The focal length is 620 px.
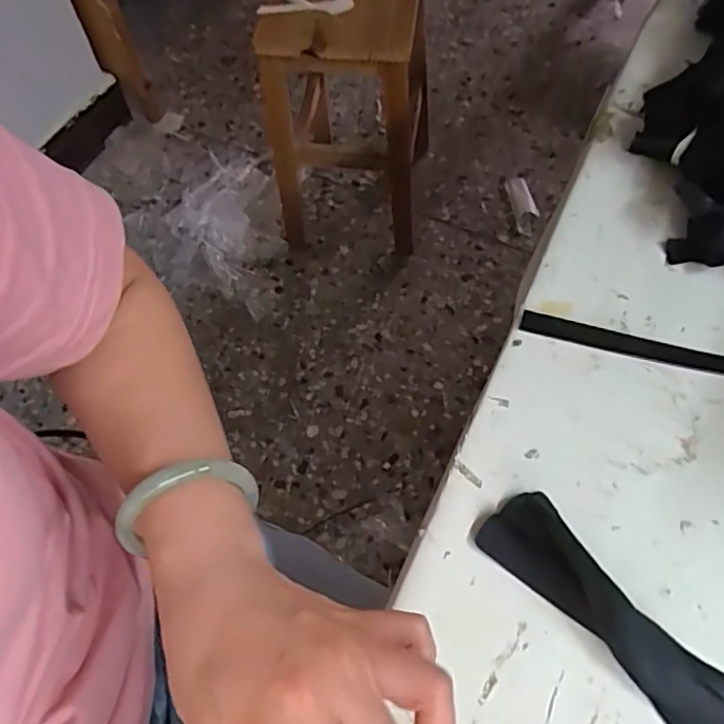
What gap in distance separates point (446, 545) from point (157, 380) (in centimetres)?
17.7

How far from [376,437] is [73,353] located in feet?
2.730

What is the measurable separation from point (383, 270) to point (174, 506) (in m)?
1.061

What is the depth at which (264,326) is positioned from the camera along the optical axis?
1239 millimetres

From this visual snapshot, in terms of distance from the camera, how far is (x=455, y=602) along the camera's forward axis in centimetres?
31.5

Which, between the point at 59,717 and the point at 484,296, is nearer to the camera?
the point at 59,717

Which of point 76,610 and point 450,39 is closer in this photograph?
point 76,610

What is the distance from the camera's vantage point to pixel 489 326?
1213mm

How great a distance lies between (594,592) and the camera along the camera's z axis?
306 millimetres

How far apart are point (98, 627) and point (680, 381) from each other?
365 millimetres

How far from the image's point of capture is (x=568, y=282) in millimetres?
404

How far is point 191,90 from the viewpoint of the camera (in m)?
1.596

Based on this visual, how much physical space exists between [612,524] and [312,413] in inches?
33.12

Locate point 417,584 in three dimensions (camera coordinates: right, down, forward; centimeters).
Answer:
(2.9, 11.5, 31.8)

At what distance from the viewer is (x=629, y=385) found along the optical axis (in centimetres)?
37.0

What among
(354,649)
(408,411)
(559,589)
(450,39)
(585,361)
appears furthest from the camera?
(450,39)

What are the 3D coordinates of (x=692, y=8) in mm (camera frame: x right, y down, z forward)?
(279, -297, 531)

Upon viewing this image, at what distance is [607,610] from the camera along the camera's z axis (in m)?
0.301

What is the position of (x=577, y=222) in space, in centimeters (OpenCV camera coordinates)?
(15.0, -9.7, 43.4)

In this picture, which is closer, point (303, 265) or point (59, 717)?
point (59, 717)

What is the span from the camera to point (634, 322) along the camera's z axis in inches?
15.45

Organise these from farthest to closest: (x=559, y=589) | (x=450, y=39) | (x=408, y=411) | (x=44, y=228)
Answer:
(x=450, y=39) > (x=408, y=411) > (x=559, y=589) > (x=44, y=228)

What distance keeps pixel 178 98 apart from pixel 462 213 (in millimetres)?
774
